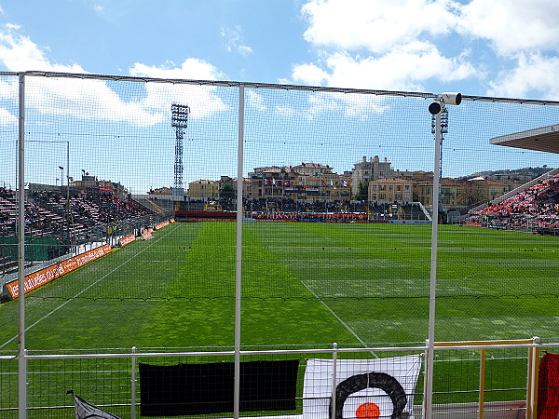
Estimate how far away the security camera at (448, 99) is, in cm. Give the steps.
Endpoints: (437, 97), (462, 98)
Actual size ≈ 24.1 cm
Apparent size = sqrt((462 - 437)^2 + (98 - 97)^2) = 25 px
Focal length ≈ 450 px
Distance from the camera = focal length * actual size / apparent size = 450 * 24.1 / 25 = 433.8 cm
